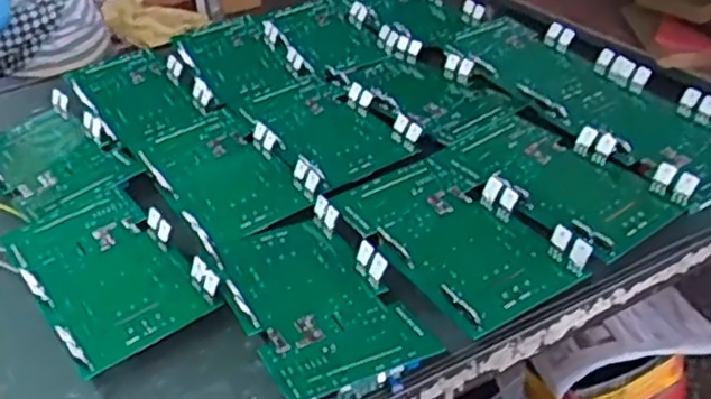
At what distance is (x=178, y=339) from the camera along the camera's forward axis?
0.665 m

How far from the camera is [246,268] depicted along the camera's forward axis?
68.3 cm

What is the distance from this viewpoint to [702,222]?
765 millimetres

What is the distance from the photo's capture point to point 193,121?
3.063 ft

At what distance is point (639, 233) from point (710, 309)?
337 millimetres

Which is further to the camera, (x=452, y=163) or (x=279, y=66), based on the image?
(x=279, y=66)

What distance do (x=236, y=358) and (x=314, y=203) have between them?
194mm

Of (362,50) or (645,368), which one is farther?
(362,50)

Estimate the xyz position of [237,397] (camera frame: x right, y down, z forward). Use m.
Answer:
(-0.095, 0.159, 0.604)

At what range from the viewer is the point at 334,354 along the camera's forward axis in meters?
0.572

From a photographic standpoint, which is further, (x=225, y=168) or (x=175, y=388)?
(x=225, y=168)

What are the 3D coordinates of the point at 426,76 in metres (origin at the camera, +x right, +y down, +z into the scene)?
(0.098, -0.169, 1.041)

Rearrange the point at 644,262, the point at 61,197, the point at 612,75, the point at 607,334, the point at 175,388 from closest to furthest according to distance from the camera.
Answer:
1. the point at 175,388
2. the point at 644,262
3. the point at 61,197
4. the point at 607,334
5. the point at 612,75

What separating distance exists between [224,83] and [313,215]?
0.347 m

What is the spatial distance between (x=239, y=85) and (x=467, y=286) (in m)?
0.508

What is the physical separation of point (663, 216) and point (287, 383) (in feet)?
1.374

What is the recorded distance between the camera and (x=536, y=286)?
0.646 m

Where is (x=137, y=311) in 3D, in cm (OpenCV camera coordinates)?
(-18.8, 9.6, 65.0)

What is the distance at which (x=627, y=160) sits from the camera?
2.729 feet

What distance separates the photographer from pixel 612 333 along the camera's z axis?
896 millimetres

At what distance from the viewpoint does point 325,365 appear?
56.2 centimetres

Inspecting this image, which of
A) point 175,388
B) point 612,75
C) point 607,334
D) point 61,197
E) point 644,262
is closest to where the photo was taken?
point 175,388

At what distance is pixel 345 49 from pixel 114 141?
15.12 inches
